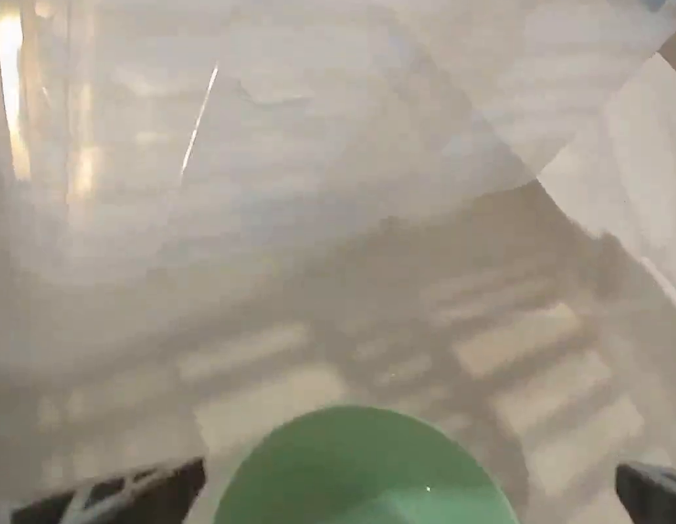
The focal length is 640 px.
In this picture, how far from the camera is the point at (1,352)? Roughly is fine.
I'd estimate 10 in.
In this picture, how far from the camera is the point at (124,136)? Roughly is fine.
I'd estimate 8 in.
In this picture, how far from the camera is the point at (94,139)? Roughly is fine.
I'd estimate 8 in.
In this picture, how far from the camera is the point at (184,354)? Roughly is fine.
I'd estimate 11 in.
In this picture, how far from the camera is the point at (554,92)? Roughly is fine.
I'd estimate 13 in.
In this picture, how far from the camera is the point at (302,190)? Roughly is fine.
I'd estimate 12 in.
